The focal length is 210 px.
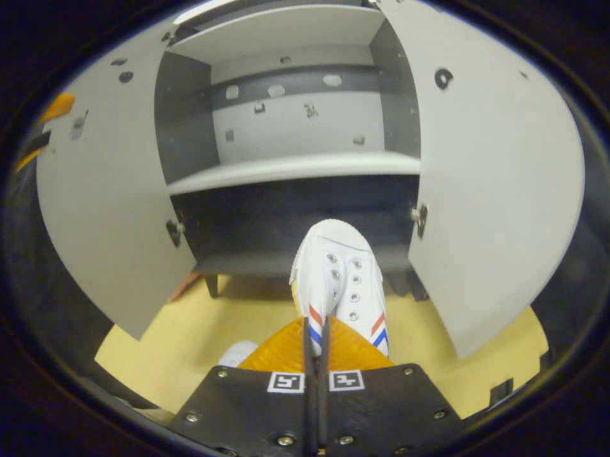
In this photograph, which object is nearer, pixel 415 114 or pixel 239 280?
pixel 415 114

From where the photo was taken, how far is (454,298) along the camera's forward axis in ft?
0.642

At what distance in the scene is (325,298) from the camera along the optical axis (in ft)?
0.445

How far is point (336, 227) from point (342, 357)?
117 millimetres

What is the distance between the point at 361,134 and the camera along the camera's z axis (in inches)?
19.14

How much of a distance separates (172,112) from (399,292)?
69.3 centimetres

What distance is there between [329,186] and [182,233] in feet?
1.288

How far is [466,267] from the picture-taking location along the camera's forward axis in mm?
177

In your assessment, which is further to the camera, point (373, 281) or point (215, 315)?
point (215, 315)

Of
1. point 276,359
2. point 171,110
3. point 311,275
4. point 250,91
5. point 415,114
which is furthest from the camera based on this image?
point 250,91

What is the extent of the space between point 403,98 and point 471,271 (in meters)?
0.364

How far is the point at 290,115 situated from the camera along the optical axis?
480 mm

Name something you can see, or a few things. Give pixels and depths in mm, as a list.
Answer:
- open shoe cabinet [293, 168]: 285 mm

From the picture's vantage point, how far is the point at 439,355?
0.238 meters

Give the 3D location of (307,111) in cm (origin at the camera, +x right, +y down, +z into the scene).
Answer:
(0.4, -36.0, 47.0)

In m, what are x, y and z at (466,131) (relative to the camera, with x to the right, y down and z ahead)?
(0.174, -0.124, 0.147)

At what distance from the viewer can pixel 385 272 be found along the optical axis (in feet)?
1.128

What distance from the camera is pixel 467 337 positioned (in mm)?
150
